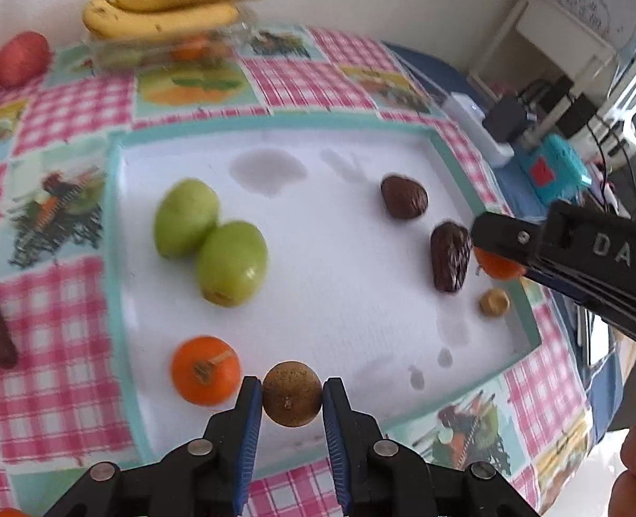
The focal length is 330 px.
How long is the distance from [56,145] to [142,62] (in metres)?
0.135

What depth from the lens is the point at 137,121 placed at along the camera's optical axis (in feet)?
0.741

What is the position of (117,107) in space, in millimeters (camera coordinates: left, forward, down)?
(175, 229, -144)

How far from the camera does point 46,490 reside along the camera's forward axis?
9.5 centimetres

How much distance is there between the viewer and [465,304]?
23.8 centimetres

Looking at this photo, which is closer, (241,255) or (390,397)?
(241,255)

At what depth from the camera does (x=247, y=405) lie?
9.4 cm

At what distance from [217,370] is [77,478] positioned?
110 mm

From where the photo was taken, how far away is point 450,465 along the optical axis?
175mm

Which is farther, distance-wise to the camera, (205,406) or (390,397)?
(390,397)

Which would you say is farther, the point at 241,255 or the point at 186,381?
the point at 241,255

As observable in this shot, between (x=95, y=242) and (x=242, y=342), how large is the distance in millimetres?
119

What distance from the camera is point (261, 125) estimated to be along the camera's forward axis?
23.5 centimetres

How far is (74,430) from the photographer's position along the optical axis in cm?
12.1

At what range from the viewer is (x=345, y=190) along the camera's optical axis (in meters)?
0.252

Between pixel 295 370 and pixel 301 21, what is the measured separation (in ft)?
1.660

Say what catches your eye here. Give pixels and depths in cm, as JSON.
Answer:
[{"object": "white tray", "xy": [336, 298], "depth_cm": 20.5}, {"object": "small round brown fruit", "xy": [292, 394], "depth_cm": 11.1}]

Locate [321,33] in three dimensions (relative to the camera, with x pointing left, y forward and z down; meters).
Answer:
(-0.014, 0.409, -0.345)
